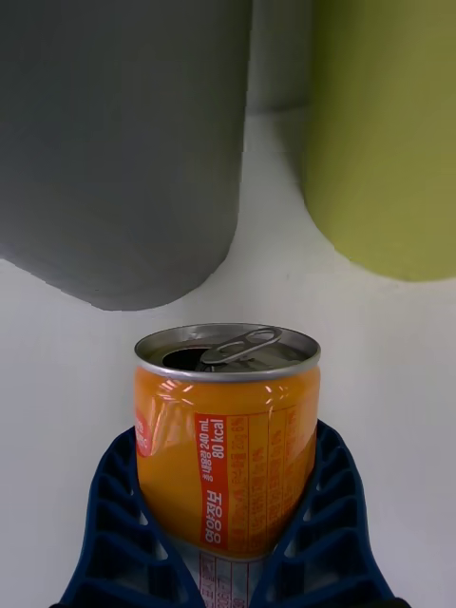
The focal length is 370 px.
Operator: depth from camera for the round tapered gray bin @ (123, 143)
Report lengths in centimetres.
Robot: 11.6cm
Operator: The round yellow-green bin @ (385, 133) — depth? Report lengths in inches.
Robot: 6.0in
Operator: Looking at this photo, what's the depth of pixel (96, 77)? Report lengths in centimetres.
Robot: 9.0cm
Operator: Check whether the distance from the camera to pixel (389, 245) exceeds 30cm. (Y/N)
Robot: N
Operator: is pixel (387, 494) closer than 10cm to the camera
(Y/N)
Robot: N
